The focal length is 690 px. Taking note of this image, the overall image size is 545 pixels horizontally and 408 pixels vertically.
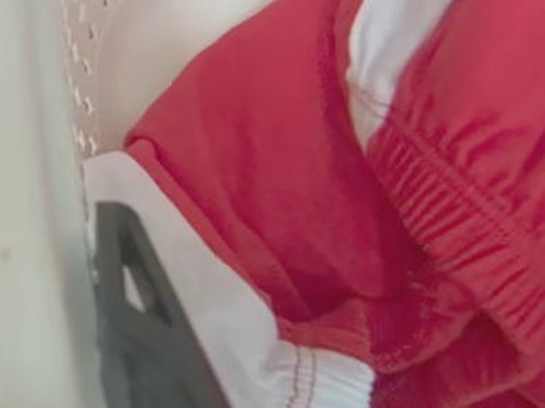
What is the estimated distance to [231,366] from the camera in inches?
6.06

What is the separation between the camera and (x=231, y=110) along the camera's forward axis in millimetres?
191

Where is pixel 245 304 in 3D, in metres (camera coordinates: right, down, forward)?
(-0.006, 0.021, 0.153)

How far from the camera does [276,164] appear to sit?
193 millimetres

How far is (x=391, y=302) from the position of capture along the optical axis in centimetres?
19.5

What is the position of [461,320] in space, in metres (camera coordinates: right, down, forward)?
(0.043, 0.027, 0.185)

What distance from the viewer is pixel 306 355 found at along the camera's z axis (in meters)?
0.162

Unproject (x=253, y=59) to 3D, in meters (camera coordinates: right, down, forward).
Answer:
(-0.005, -0.040, 0.194)

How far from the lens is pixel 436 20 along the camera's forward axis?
0.165 metres

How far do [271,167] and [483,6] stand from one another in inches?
2.62

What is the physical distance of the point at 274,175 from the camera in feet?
0.633

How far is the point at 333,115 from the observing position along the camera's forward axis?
19.4cm

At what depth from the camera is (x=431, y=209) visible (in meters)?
0.163

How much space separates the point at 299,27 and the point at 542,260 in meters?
0.083
